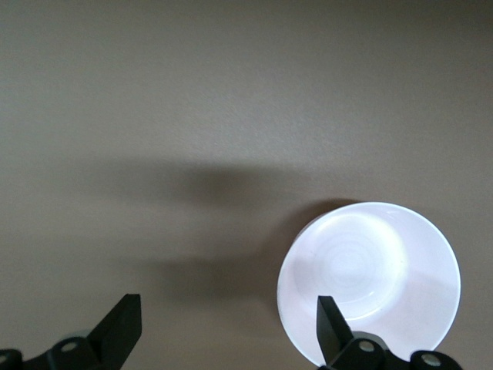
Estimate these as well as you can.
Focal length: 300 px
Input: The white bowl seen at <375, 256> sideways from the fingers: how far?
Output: Right by 108 mm.
